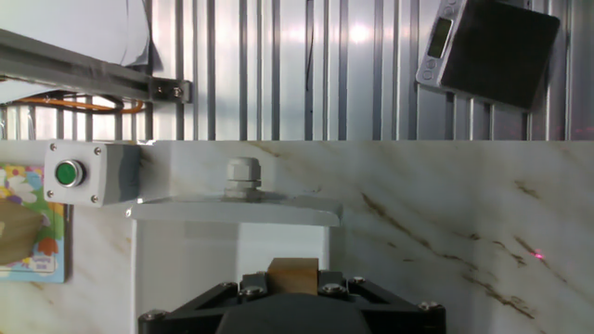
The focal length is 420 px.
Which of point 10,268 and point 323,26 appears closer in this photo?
point 323,26

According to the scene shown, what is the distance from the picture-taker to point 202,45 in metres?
0.512

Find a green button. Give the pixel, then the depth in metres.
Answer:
[66, 173], 0.447 metres

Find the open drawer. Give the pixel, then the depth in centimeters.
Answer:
(232, 255), 40.0 centimeters

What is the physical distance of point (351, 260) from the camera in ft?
1.616

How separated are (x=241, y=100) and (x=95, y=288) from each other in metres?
0.303

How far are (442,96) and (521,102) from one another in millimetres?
80

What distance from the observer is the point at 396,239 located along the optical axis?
485 mm

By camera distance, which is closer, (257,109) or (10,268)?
(257,109)

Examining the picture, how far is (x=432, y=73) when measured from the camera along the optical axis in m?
0.464

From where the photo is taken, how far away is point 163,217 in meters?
0.321

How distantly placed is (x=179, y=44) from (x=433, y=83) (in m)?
0.305

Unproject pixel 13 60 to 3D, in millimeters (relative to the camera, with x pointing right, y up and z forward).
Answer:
(-201, 72, 295)

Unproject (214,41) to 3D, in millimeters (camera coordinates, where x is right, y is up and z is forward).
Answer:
(-103, 148, 510)

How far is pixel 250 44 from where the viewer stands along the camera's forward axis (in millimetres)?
504

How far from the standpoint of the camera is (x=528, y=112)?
46.3 centimetres

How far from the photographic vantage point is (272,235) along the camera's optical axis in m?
0.395

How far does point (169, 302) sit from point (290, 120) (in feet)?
0.787

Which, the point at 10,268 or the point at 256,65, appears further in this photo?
the point at 10,268
